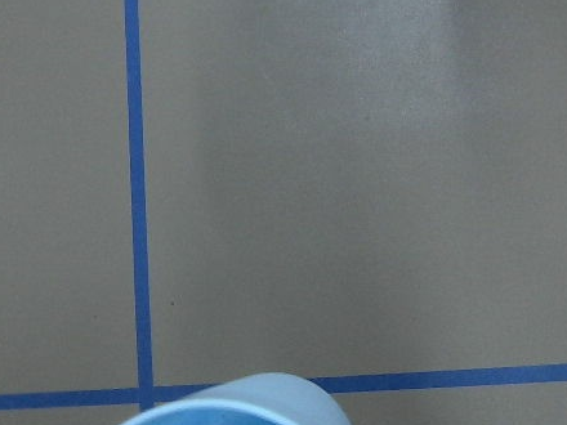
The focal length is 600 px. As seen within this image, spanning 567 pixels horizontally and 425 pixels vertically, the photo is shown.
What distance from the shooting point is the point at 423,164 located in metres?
0.368

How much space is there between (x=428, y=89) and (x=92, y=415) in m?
0.302

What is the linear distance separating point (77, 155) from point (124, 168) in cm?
3.5

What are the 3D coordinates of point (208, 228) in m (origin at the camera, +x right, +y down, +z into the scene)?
(-0.049, 0.010, 0.392)

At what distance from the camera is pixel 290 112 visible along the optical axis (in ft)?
1.267

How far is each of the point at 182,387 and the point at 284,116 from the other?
0.610ft

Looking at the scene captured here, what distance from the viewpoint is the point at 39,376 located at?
408mm

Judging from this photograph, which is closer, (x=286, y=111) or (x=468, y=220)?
(x=468, y=220)

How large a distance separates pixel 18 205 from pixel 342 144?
22.5 centimetres

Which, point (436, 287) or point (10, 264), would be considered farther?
point (10, 264)

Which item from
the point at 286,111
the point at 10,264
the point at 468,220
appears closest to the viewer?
the point at 468,220

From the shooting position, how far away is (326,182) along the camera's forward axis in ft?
1.243

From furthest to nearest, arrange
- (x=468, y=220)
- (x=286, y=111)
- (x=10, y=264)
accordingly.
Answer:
(x=10, y=264), (x=286, y=111), (x=468, y=220)

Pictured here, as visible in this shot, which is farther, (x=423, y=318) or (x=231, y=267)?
(x=231, y=267)

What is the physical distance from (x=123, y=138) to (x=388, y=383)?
0.235 metres

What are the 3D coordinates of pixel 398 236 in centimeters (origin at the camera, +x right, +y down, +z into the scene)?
(7.2, 1.5, 36.8)

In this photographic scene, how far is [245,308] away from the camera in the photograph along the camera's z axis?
1.259 ft

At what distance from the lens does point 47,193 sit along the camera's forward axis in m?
0.415

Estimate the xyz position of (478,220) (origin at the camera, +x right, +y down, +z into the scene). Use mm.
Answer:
(119, 5, 360)

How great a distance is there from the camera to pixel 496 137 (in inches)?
14.19

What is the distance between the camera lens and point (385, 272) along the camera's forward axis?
36.8 centimetres

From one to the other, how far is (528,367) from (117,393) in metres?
0.259

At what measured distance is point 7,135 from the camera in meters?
0.424
